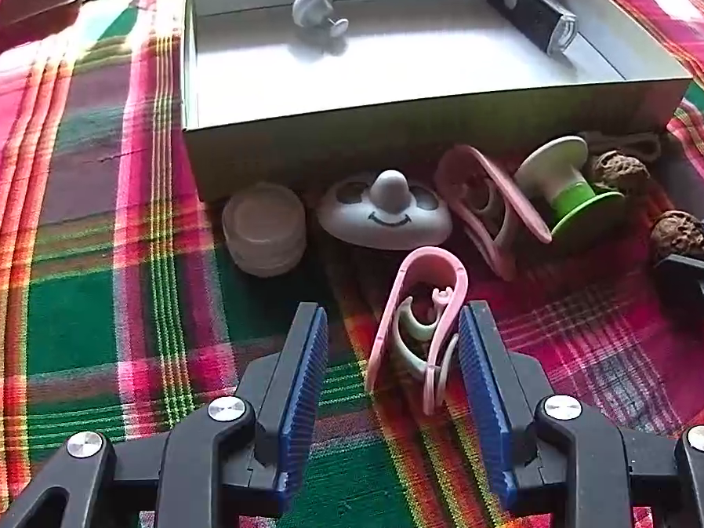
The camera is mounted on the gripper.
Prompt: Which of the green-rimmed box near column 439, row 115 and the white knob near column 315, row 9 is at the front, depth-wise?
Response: green-rimmed box

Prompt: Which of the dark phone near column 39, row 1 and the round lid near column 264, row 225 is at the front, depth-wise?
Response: round lid

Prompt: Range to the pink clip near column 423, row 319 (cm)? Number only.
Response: 15.1

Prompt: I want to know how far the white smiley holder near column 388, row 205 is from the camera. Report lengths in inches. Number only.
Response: 6.0

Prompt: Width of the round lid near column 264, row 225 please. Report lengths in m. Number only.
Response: 0.027

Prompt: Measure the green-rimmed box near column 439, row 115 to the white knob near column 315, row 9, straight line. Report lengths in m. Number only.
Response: 0.110

